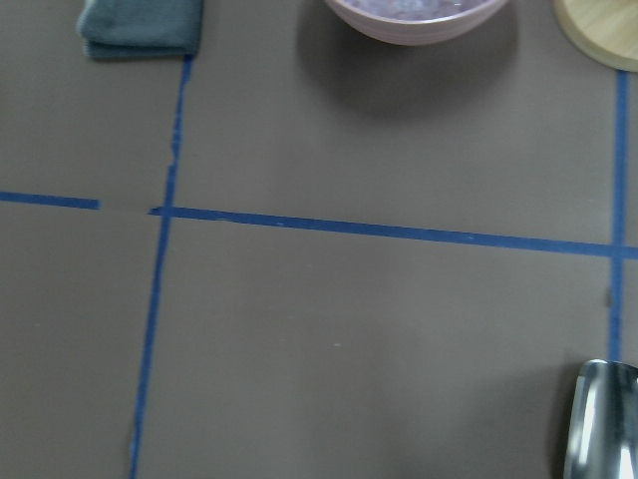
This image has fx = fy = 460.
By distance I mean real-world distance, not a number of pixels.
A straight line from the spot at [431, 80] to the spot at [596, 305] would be 9 inches long.
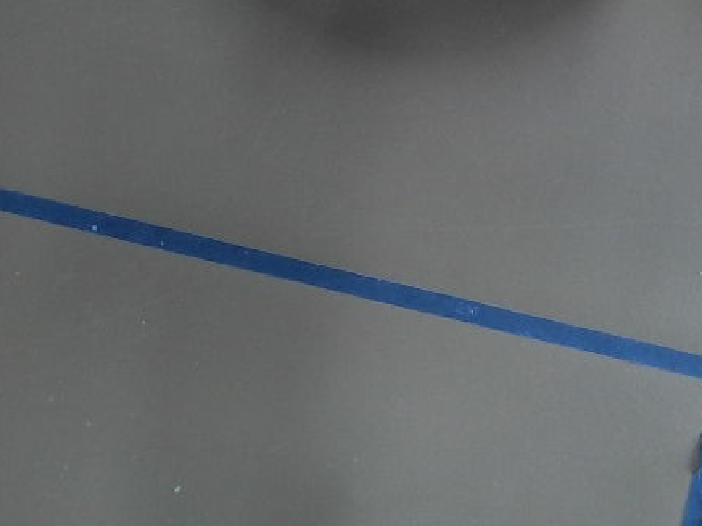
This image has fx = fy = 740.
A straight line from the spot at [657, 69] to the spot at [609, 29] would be 1 inch long.
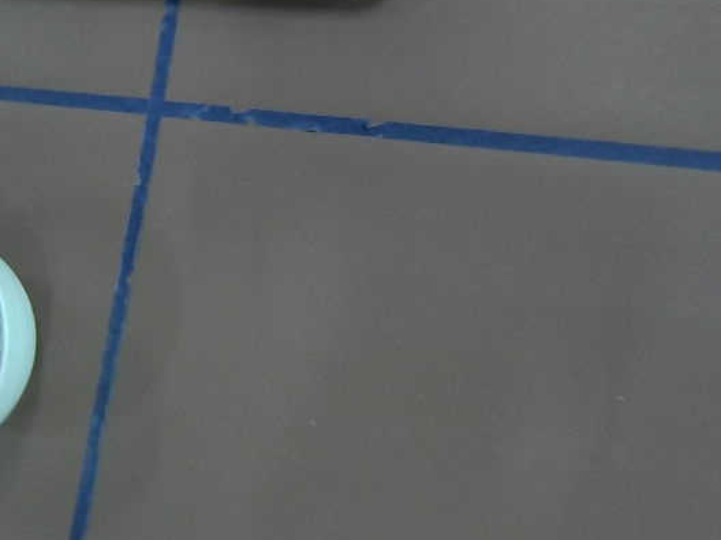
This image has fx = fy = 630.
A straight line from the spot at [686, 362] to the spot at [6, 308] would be 14 inches long.
